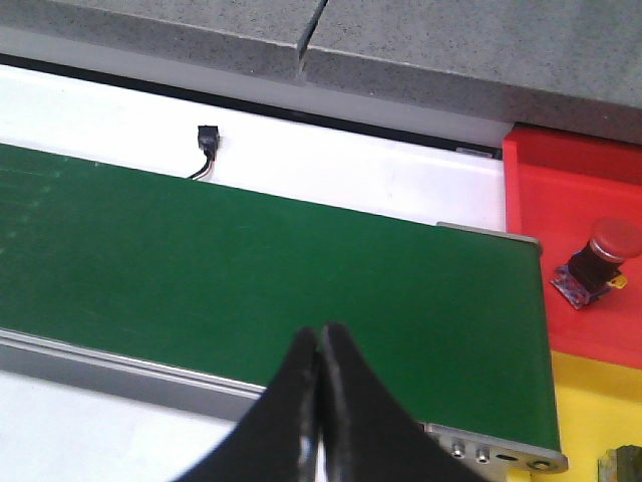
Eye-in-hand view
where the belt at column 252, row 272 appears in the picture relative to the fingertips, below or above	Above
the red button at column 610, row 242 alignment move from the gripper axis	Right: 8.2 inches; down: 2.6 inches
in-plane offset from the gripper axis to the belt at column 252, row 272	Left: 1.9 inches; down: 2.9 inches
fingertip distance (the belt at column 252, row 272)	8.8 inches
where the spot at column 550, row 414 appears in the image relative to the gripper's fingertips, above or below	Below
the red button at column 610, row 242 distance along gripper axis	9.5 inches
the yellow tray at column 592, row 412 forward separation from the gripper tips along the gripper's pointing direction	7.6 inches
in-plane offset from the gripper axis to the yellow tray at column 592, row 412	Right: 7.6 inches; down: 7.0 inches
